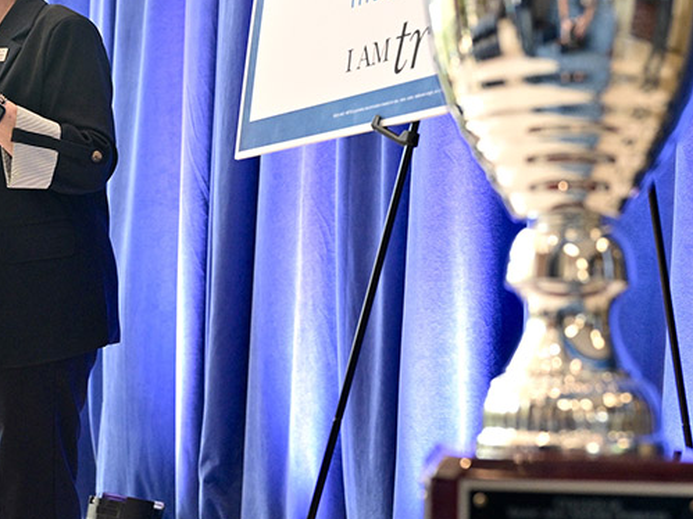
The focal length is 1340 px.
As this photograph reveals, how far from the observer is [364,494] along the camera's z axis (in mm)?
2708

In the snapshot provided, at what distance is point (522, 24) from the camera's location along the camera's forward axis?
21.7 inches

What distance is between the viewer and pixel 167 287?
3.71 metres

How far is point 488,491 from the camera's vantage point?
514mm

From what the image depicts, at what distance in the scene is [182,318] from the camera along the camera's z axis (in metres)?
3.44

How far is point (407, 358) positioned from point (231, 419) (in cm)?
77

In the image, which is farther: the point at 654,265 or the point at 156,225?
the point at 156,225

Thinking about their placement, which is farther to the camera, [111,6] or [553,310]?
[111,6]

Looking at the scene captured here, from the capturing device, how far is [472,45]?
570mm

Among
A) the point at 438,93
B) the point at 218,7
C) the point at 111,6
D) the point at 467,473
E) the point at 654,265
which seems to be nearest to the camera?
the point at 467,473

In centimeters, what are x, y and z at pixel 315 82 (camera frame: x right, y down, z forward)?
(-5, -28, 211)

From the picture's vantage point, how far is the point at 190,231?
345 cm

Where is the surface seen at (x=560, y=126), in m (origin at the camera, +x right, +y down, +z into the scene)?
(0.09, -0.05, 0.56)

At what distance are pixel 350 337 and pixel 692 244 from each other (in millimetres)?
904

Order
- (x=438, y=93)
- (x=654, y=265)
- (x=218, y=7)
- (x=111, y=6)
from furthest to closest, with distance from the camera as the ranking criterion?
(x=111, y=6) → (x=218, y=7) → (x=654, y=265) → (x=438, y=93)

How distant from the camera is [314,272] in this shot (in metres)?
2.93

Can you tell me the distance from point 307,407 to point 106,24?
1.74 metres

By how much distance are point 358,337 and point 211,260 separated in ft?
5.30

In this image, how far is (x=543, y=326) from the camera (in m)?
0.58

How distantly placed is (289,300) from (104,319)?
46.6 inches

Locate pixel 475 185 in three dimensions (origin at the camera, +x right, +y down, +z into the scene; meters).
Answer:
(0.23, -0.14, 2.46)

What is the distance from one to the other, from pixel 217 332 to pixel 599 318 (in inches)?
107

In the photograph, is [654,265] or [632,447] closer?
[632,447]
